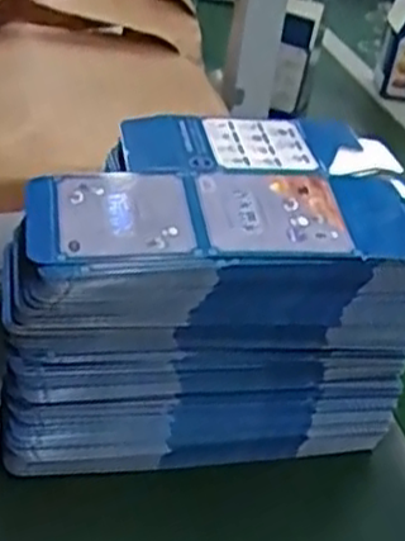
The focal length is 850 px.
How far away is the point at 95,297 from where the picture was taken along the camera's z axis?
0.449 m

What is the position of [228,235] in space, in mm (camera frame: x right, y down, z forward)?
(14, -19, 466)

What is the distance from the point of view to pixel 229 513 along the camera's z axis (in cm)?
57.9

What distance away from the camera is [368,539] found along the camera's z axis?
23.22 inches

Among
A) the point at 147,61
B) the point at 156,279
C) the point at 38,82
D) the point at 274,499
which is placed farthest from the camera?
the point at 147,61

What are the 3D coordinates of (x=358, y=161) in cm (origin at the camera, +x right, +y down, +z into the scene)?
(10.1, -7.0, 55.2)

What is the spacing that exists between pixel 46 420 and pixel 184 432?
0.084m

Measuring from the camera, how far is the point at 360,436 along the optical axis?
549mm

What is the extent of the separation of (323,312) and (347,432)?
101 mm

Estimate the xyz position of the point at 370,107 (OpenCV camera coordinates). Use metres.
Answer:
(0.243, -0.237, 1.236)

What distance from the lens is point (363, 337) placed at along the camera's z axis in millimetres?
504

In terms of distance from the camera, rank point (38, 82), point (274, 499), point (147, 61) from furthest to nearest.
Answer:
point (147, 61) > point (38, 82) > point (274, 499)

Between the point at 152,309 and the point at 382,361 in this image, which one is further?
the point at 382,361

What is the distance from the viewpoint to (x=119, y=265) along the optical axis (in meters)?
0.447

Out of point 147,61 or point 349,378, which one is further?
point 147,61

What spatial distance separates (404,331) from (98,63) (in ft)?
1.419

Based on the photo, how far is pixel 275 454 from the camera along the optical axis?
54.2 centimetres

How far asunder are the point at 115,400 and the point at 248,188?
0.146 metres

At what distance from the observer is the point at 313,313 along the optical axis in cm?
48.7

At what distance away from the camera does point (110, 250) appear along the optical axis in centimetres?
44.8

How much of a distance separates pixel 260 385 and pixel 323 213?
0.361ft

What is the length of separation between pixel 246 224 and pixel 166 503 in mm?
203

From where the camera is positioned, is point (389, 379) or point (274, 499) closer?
point (389, 379)
